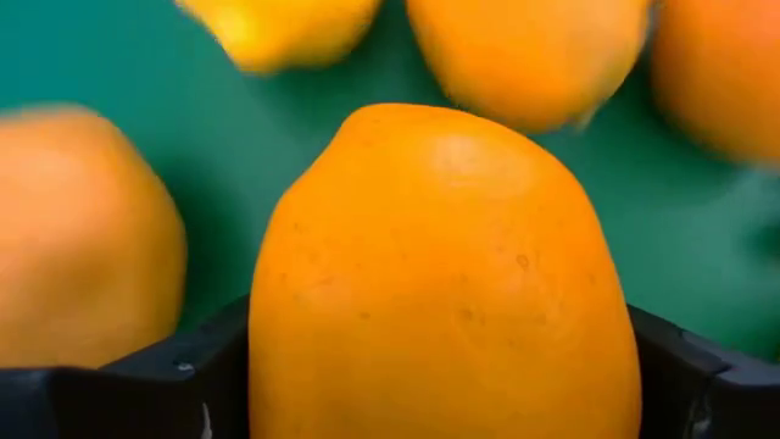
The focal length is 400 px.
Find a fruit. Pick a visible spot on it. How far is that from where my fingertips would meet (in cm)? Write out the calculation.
Where the fingertips would meet: pixel (430, 292), depth ≈ 11.0 cm
Fruit: pixel (440, 324), depth ≈ 5.6 cm
Forward = object depth - fingertip depth = 5.6 - 11.0 = -5.4 cm
Right of the fingertips ≈ -0.3 cm
Down from the fingertips ≈ -0.5 cm
Distance = sqrt(forward^2 + right^2 + down^2) = sqrt((-5.4)^2 + (-0.3)^2 + (-0.5)^2) = 5.4 cm
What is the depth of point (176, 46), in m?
0.142
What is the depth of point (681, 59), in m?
0.118
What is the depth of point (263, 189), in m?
0.139
